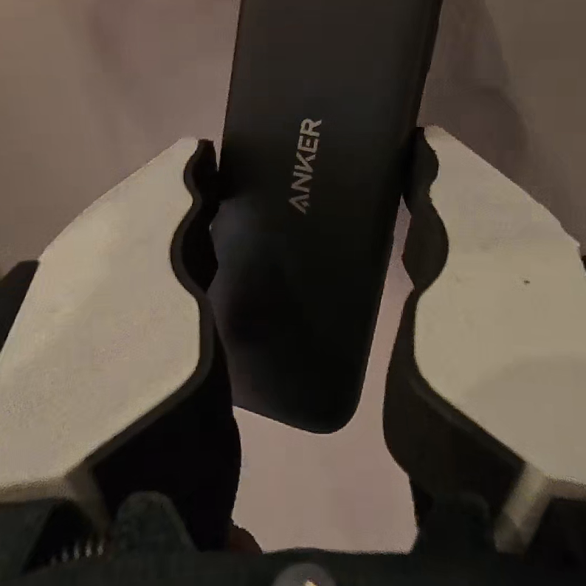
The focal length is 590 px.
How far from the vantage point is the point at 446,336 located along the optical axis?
0.079 metres

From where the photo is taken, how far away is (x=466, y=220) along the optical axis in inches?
3.80

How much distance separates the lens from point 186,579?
0.056 meters

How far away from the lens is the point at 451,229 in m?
0.095

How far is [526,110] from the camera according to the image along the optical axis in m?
0.175

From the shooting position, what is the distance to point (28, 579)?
5.6cm
